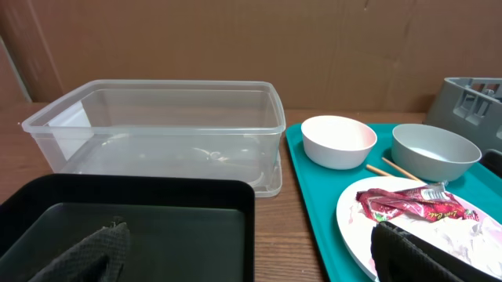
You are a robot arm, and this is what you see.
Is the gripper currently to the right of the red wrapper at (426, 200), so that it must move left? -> No.
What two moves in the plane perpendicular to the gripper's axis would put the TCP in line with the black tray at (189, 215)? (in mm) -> left 77 and down 149
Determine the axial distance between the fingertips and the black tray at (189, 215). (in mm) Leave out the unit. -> 171
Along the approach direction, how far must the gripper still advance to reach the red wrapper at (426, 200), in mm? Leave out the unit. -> 166
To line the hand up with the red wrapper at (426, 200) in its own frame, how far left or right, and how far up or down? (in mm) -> right 206 and down 121
